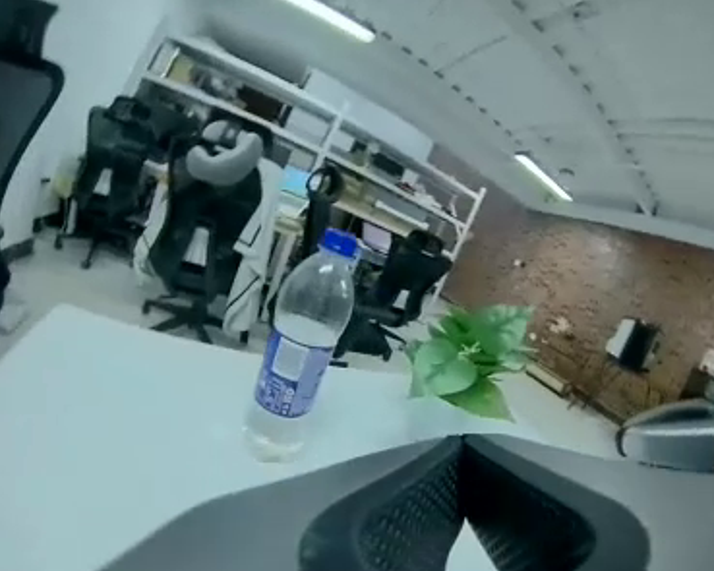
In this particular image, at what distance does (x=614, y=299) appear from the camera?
2.991 m

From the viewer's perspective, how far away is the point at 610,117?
1.846 m

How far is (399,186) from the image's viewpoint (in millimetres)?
3257

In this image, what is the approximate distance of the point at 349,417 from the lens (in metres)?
0.396

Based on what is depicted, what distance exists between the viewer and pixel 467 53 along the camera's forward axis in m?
2.312

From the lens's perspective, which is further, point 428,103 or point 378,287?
point 428,103

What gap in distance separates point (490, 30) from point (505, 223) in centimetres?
389.4

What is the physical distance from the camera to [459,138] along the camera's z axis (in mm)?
3875

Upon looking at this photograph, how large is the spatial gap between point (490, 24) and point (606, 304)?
12.386 feet

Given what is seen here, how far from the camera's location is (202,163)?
3.559 feet

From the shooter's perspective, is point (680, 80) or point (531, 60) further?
point (531, 60)

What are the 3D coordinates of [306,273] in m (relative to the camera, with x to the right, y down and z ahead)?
(-0.042, -0.010, 0.250)

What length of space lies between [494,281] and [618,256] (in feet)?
7.437

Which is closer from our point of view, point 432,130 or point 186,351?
point 186,351

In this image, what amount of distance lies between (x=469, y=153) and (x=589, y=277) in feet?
8.859

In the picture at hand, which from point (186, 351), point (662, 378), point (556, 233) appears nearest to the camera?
point (186, 351)

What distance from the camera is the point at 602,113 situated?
1.869 m

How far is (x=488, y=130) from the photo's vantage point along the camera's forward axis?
11.036 ft

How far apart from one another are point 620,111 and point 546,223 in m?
2.852

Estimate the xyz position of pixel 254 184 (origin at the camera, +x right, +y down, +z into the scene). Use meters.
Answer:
(-0.458, -0.428, 1.276)

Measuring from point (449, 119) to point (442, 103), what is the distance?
441 mm

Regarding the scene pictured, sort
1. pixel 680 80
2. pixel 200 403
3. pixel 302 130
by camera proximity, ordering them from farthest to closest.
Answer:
pixel 302 130 → pixel 680 80 → pixel 200 403

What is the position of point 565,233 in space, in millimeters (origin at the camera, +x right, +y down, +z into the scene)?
(3388, -900, 3935)
